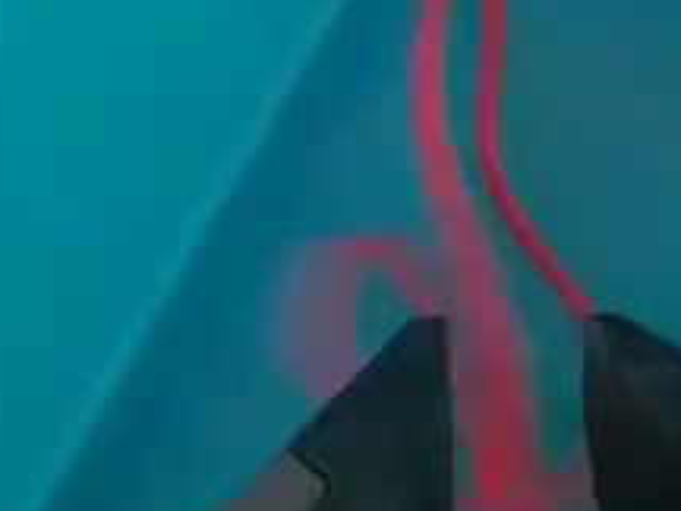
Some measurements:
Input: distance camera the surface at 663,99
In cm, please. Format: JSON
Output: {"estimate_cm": 14.9}
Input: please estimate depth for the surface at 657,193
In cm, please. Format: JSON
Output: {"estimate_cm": 14.8}
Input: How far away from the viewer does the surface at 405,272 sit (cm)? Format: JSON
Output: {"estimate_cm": 15.3}
